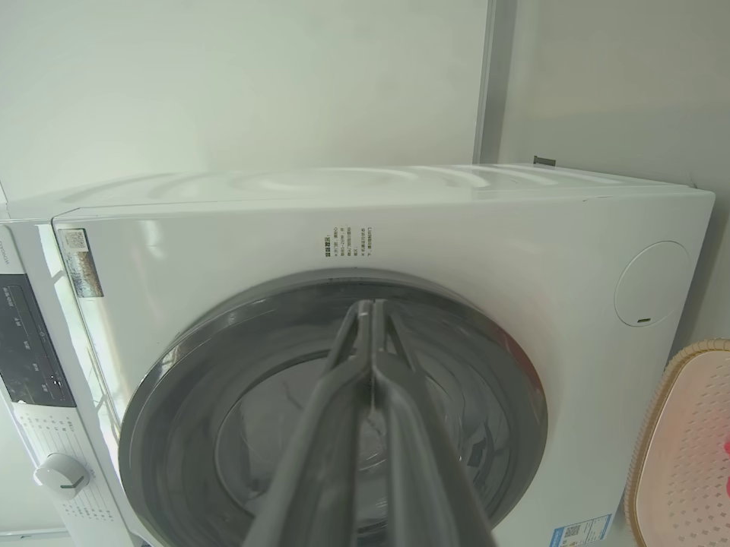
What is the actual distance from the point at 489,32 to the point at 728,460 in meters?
0.943

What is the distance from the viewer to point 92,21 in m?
0.796

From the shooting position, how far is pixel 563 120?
73.7 centimetres

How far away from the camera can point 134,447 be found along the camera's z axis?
1.308 ft

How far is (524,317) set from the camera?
432mm

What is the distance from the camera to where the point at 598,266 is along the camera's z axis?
1.391 feet

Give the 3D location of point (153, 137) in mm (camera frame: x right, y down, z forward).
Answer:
(-470, -302, 876)

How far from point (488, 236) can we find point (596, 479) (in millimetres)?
438

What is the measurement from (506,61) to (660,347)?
0.763 meters

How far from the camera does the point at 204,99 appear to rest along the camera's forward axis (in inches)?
34.09

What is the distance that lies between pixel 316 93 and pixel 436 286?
0.672 meters

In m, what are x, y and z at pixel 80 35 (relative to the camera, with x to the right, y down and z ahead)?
(-0.579, -0.485, 0.800)

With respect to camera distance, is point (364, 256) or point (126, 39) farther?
point (126, 39)

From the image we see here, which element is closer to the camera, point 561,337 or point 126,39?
point 561,337

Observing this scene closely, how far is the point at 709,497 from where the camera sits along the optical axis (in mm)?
371

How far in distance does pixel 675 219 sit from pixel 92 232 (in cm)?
62.7

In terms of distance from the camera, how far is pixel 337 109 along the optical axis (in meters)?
0.903

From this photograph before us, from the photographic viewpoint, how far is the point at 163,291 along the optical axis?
38.5cm

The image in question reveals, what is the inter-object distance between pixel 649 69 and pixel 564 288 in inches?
14.99

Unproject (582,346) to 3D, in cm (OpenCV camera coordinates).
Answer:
(27.7, 9.3, 45.2)

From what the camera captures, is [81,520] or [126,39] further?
[126,39]
